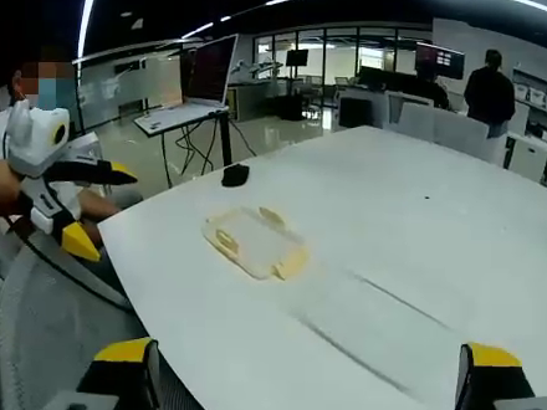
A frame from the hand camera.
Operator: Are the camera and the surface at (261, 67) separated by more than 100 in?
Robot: yep
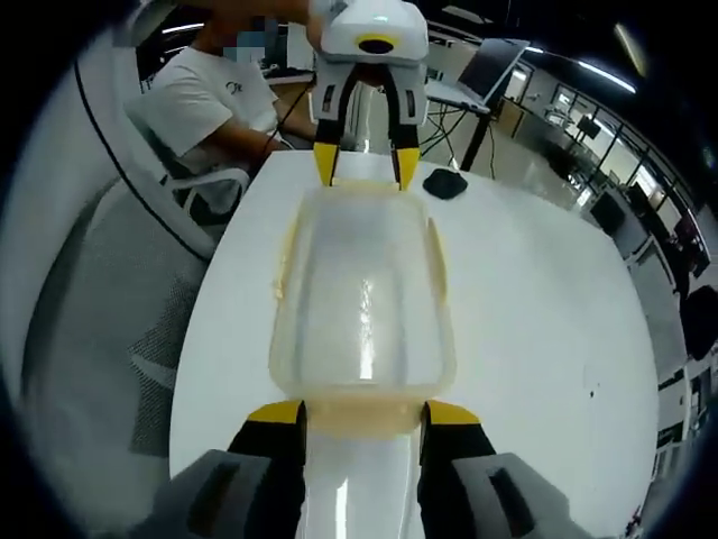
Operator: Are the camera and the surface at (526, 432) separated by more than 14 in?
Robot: nope
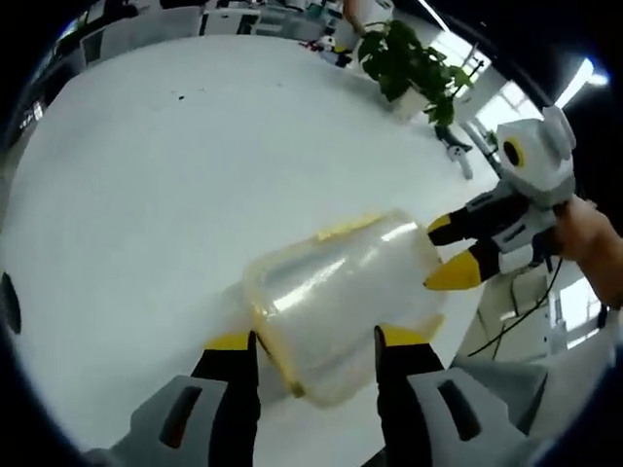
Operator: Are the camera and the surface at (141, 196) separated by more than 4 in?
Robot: yep
